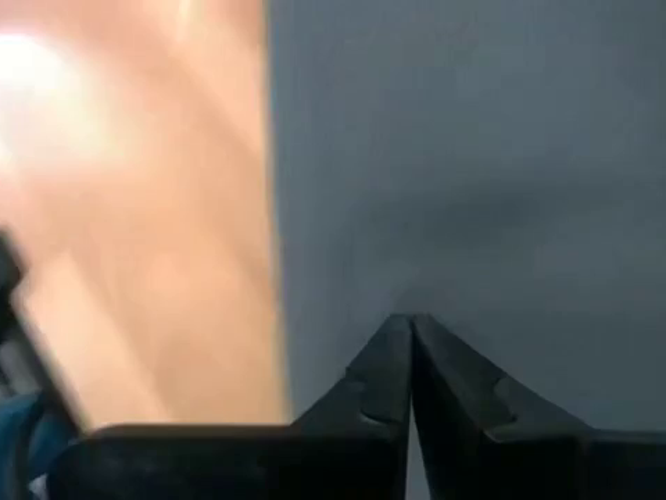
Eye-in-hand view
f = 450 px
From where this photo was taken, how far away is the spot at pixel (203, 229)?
16 centimetres
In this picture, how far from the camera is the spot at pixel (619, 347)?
10 centimetres
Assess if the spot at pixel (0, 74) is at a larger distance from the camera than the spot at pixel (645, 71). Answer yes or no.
Yes
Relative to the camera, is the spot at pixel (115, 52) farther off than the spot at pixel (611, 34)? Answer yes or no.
Yes
